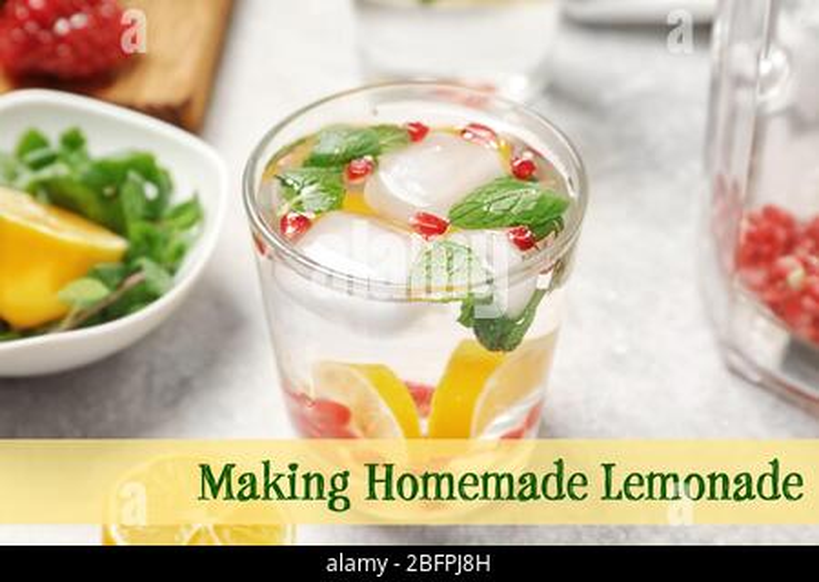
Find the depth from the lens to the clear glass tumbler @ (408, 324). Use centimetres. 52.8 centimetres
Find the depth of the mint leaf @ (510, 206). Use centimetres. 53.7 centimetres
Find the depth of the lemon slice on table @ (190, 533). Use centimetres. 56.3 centimetres
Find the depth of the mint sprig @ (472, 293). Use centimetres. 52.1 centimetres
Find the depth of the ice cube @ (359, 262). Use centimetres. 52.9 centimetres
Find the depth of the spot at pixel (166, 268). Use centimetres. 61.5 centimetres
